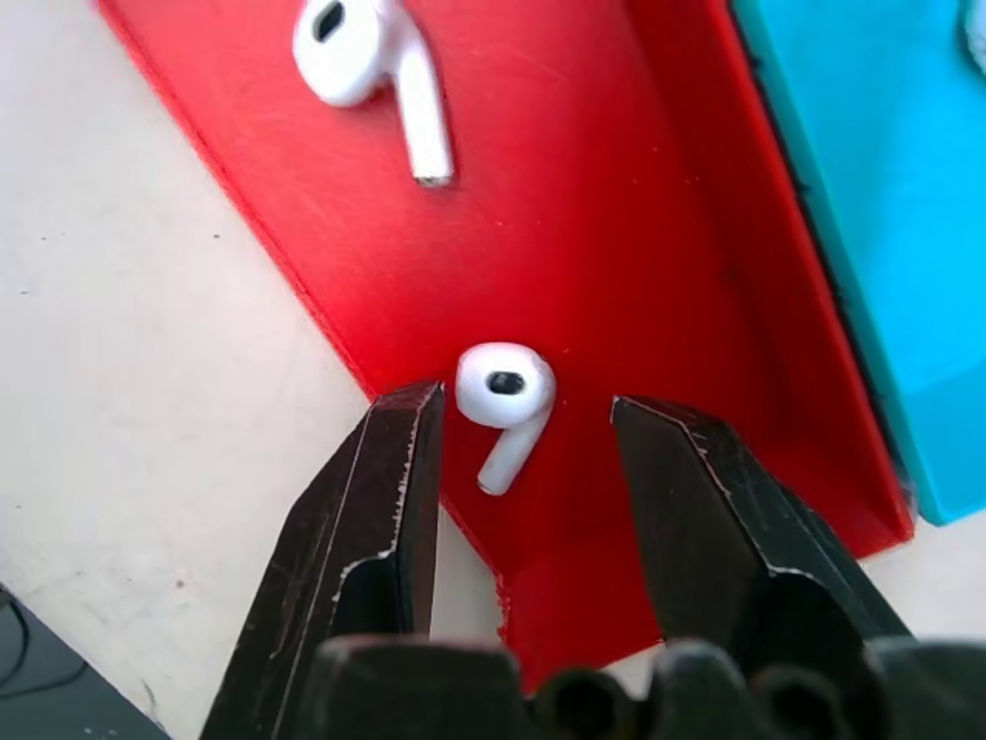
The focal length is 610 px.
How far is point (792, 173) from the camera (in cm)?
7.9
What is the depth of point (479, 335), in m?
0.107
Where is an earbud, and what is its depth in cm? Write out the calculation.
Position in the image: (504, 381)
Endpoints: (469, 418), (547, 418)
Apparent size = 547 - 469 = 78 px
Physical size ≈ 1.4 cm
Distance from the camera = focal length × physical size / apparent size = 610 × 1.4 / 78 = 10.9 cm
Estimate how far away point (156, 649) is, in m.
0.128
